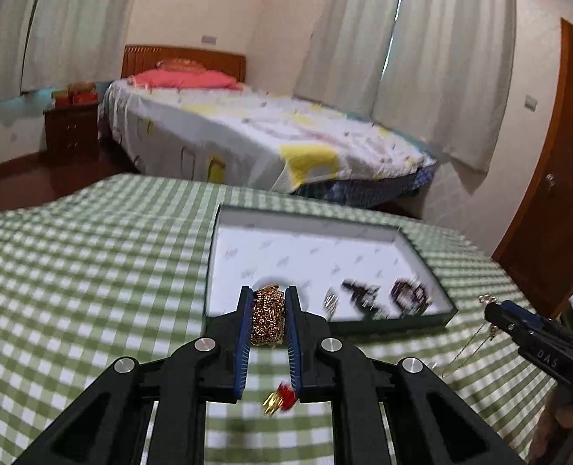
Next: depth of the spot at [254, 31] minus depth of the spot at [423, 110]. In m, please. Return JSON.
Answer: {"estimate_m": 0.8}
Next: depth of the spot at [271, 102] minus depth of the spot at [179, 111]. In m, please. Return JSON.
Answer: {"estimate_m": 0.7}
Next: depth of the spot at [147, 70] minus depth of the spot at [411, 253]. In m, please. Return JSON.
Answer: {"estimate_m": 1.3}
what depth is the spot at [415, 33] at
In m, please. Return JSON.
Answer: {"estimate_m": 1.3}
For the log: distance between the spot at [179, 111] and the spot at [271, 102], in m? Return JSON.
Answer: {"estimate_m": 0.8}
